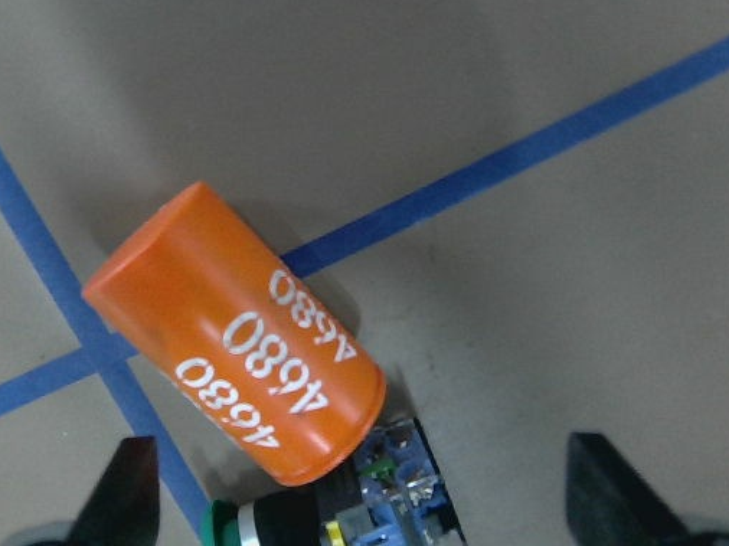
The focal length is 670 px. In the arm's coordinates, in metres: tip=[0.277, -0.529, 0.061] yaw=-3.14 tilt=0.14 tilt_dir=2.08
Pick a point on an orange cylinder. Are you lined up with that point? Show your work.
Orange cylinder: at (199, 294)
Where the gripper would land: (354, 397)
Error right in the image: about -0.040 m
Error up in the image: about 0.032 m
Image right, in the arm's axes = (cos(yaw), sin(yaw)) = (cos(-3.14), sin(-3.14)) = (-1.000, -0.002)
Image up, in the arm's axes = (-sin(yaw), cos(yaw)) = (0.002, -1.000)
Move = error right * image right + error up * image up = -0.040 * (-1.000, -0.002) + 0.032 * (0.002, -1.000) = (0.040, -0.032) m
New position = tip + move = (0.277, -0.529) + (0.040, -0.032) = (0.317, -0.561) m
Length of the move = sqrt(0.040^2 + (-0.032)^2) = 0.051 m
Lined up (within 0.02 m)? 0.051 >= 0.02, so no
